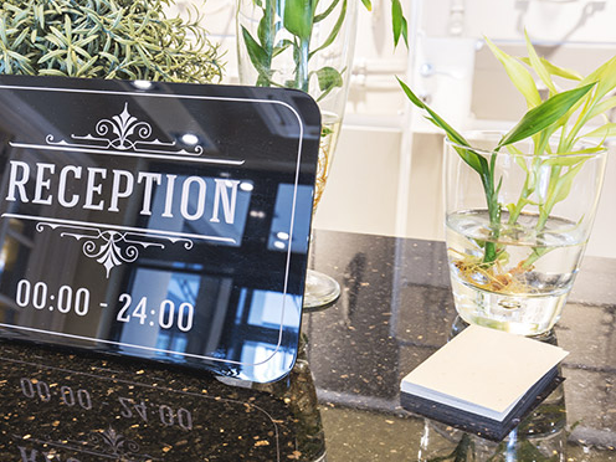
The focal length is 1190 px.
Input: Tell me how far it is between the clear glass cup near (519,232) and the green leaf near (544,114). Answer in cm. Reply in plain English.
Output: That's roughly 7.7 centimetres.
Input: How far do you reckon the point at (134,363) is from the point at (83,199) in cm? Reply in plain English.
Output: 10.7 centimetres or so.
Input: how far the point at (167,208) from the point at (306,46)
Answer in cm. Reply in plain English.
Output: Close to 14.6 centimetres.
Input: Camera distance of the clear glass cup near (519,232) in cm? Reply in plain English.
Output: It's roughly 73.0 centimetres from the lens.
